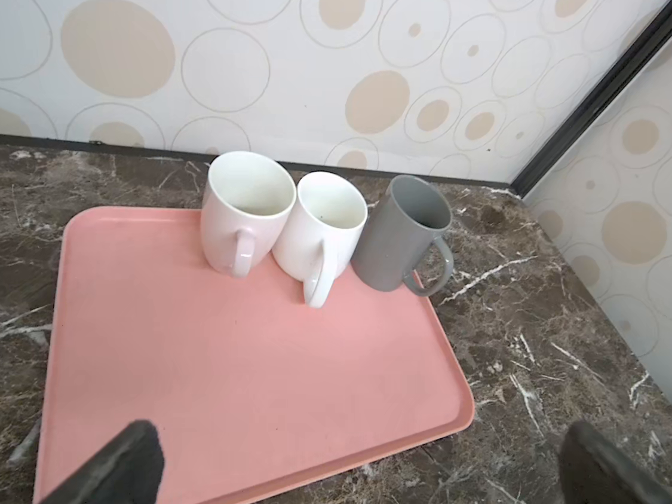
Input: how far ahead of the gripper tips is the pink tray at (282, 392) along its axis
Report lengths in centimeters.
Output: ~19.8 cm
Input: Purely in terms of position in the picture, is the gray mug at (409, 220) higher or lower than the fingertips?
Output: higher
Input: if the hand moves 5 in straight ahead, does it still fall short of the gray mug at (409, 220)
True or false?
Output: true
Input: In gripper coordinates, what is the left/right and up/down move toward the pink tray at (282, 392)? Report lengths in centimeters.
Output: left by 6.6 cm, down by 20.9 cm
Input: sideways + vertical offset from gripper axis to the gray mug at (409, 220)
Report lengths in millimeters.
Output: right by 57 mm, down by 104 mm
